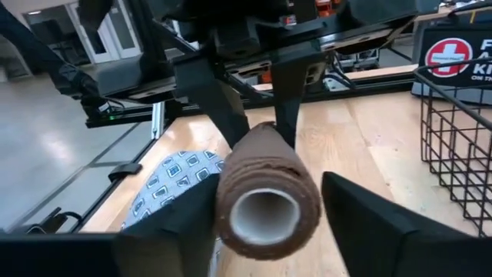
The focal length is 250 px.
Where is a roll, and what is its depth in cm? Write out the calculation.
Position in the image: (267, 203)
Edge pixels: (217, 230), (305, 167)
Size in the image = √((305 - 217)² + (230 - 167)²) = 108 px
Actual size ≈ 3.5 cm
Depth = focal length × actual size / size in the image = 250 × 3.5 / 108 = 8.1 cm
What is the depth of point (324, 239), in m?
0.263
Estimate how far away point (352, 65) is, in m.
2.015
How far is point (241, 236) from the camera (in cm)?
8.1
